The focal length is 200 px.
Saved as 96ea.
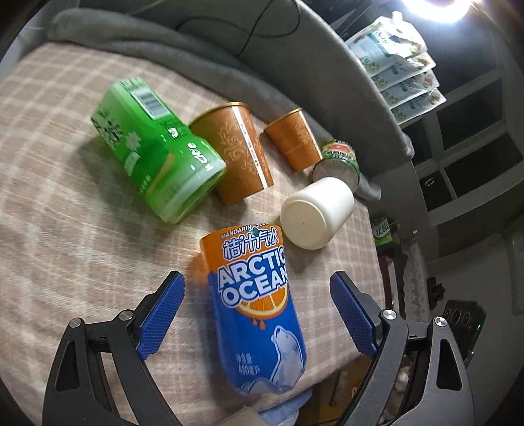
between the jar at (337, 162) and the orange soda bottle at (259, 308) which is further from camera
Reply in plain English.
The jar is the more distant one.
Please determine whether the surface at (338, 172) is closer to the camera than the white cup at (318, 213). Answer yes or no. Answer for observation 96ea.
no
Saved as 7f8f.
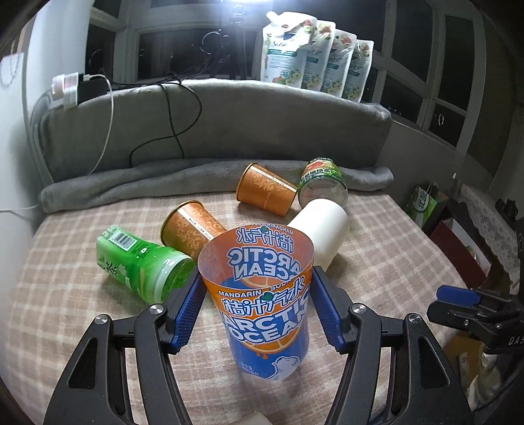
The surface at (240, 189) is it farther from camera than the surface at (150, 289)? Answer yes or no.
yes
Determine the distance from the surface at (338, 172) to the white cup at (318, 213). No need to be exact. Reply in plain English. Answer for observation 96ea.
Looks like 138 mm.
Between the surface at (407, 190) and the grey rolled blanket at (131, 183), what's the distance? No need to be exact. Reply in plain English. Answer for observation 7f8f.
~830 mm
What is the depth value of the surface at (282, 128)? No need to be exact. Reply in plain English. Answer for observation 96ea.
I'd say 265 mm.
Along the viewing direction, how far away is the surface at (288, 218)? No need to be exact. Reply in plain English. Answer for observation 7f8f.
Roughly 332 mm.
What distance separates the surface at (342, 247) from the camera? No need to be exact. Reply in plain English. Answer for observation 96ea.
Somewhere near 340 mm.
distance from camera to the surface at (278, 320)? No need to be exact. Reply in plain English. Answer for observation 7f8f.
I'd say 94 mm.
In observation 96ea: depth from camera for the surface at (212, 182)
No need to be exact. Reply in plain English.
Estimated at 133 mm.
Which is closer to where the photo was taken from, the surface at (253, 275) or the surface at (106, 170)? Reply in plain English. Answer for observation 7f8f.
The surface at (253, 275) is closer to the camera.
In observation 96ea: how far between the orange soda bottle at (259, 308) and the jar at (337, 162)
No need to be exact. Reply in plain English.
Estimated: 262 mm.
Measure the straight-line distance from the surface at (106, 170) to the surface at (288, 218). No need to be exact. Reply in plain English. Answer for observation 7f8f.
Just about 368 mm.
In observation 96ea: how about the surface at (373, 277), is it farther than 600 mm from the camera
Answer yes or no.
no
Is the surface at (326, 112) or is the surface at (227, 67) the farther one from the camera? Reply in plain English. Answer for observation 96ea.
The surface at (326, 112) is farther.
